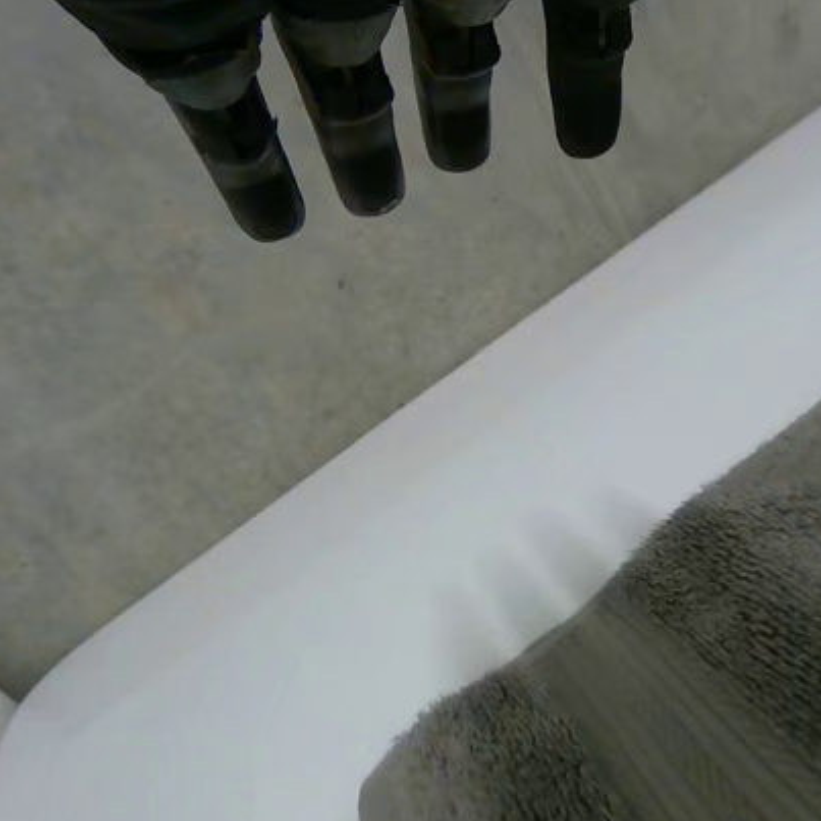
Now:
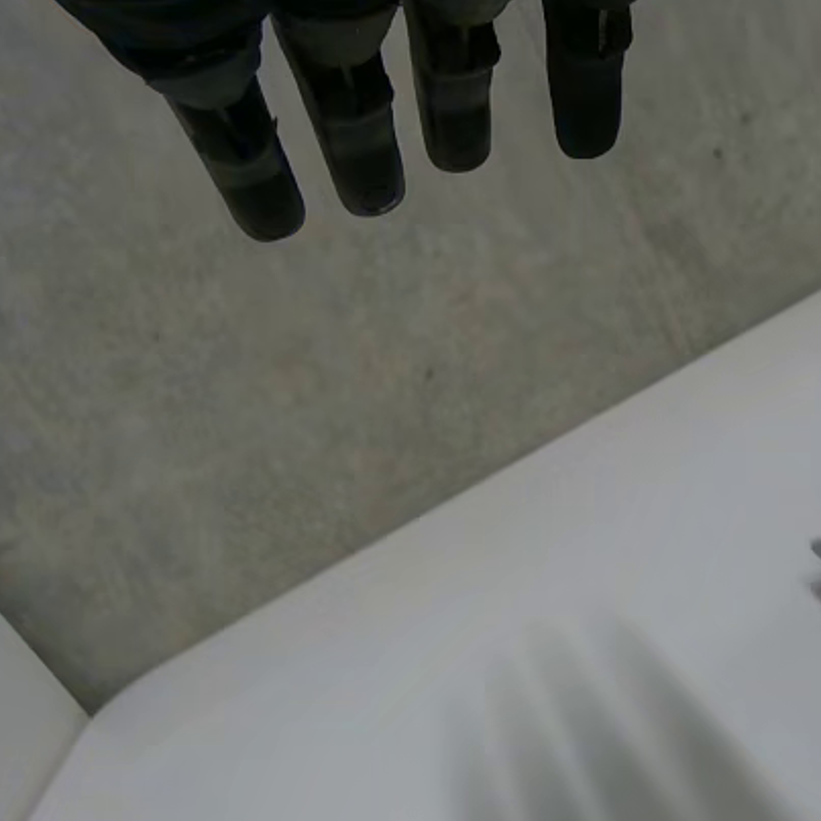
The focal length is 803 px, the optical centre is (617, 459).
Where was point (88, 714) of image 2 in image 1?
[15, 700]
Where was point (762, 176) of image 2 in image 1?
[689, 21]
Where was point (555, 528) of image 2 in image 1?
[506, 438]
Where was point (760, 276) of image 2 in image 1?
[697, 138]
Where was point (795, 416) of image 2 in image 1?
[759, 284]
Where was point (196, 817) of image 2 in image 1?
[143, 809]
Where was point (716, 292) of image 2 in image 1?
[650, 160]
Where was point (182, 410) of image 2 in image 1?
[58, 352]
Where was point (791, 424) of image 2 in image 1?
[756, 294]
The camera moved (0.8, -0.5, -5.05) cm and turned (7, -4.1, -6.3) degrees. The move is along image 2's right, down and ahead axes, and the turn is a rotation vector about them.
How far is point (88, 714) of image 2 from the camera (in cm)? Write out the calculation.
Match in image 1: (15, 700)
Lens distortion: small
Without the rotation = (15, 700) rotated by (-7, 4.1, 6.3) degrees = (52, 731)
Parallax in x = 52 − 88 = -36 px
Pixels from centre = 52 − 617 = -565 px
Depth = (focal length × move right − pixels from centre × move ahead) ÷ parallax = (803 × 0.8 − (-565) × (-5.05)) ÷ (-36) = (642.4 − 2853.25) ÷ (-36) = -2210.85 ÷ (-36) = 61.4 cm
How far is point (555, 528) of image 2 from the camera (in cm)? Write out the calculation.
Match in image 1: (506, 438)
Lens distortion: small
Without the rotation = (506, 438) rotated by (-7, 4.1, 6.3) degrees = (561, 527)
Parallax in x = 561 − 555 = 6 px, too small to triangulate
Depth ≈ 50.7 cm
